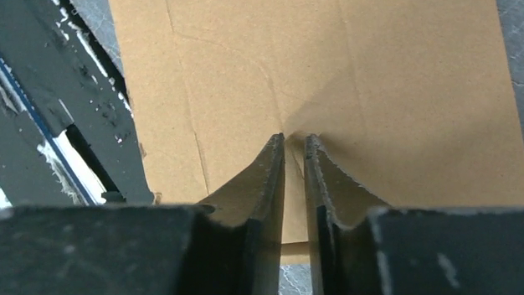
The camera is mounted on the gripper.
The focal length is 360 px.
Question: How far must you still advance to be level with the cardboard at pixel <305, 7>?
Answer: 4.1 centimeters ahead.

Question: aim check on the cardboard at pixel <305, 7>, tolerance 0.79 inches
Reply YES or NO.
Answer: NO

